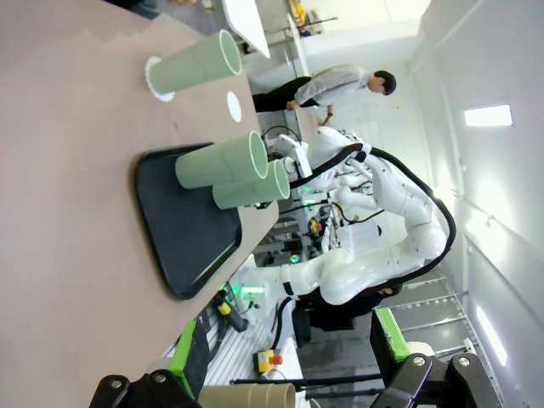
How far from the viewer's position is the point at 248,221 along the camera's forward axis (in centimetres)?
87.5

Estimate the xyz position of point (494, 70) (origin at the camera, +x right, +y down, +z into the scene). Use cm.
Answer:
(218.0, -135.8, 224.7)

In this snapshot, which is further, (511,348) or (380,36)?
(380,36)

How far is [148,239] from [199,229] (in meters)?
0.16

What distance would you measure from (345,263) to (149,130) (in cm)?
71.5

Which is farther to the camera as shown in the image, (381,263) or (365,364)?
(365,364)

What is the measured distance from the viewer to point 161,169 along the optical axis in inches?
20.63

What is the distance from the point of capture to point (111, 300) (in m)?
0.36

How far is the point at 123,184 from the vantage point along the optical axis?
0.43 m

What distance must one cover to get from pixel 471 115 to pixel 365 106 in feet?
7.23

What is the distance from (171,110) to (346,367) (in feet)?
12.96

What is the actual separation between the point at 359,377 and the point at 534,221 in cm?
257.5

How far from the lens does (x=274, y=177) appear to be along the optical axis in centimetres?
64.0

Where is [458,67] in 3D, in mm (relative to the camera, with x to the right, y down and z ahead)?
(2223, -1679, 2940)

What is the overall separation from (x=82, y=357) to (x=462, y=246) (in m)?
4.49

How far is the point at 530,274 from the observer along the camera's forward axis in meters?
2.14

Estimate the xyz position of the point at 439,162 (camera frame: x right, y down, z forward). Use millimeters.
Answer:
(2548, -701, 4215)

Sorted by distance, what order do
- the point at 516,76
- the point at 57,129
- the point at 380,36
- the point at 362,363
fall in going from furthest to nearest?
the point at 362,363 > the point at 380,36 > the point at 516,76 > the point at 57,129

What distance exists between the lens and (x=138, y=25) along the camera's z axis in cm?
49.2

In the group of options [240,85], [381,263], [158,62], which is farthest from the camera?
[240,85]

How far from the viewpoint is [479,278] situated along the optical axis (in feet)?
10.65

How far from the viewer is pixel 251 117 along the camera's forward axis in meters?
1.07

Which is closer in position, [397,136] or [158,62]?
[158,62]
